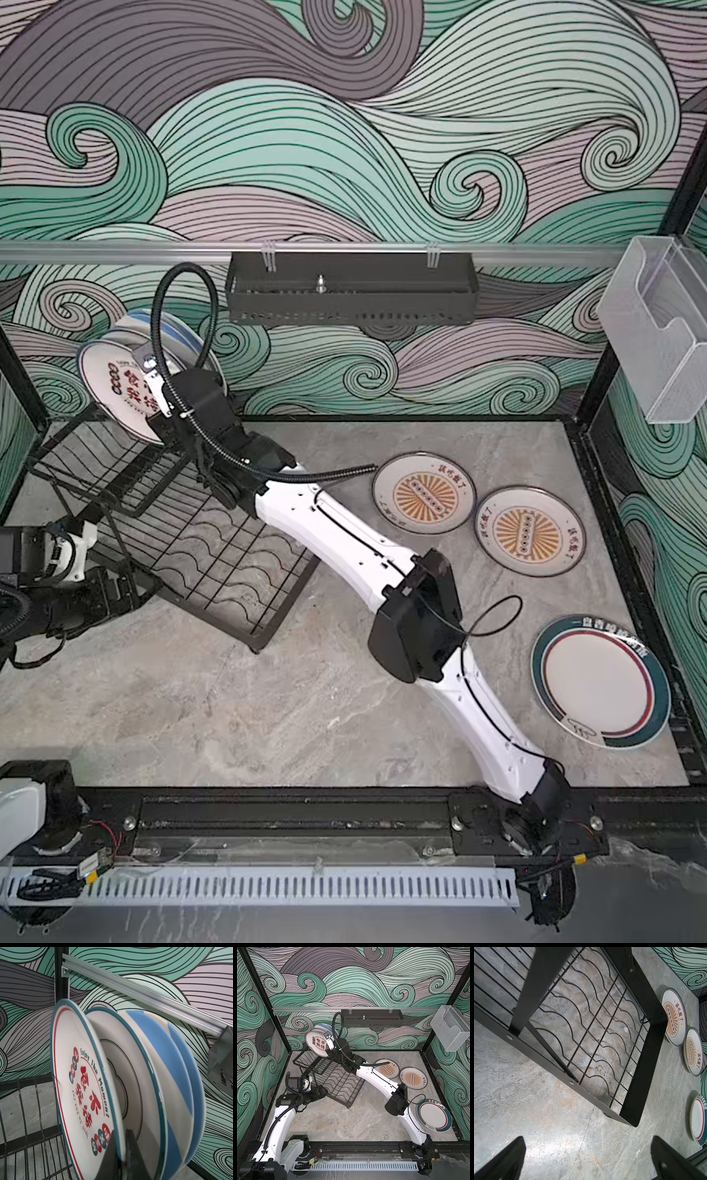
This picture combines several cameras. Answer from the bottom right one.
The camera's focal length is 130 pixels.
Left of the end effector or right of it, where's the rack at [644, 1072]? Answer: right
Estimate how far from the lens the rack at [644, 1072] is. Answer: About 29.9 cm from the camera.
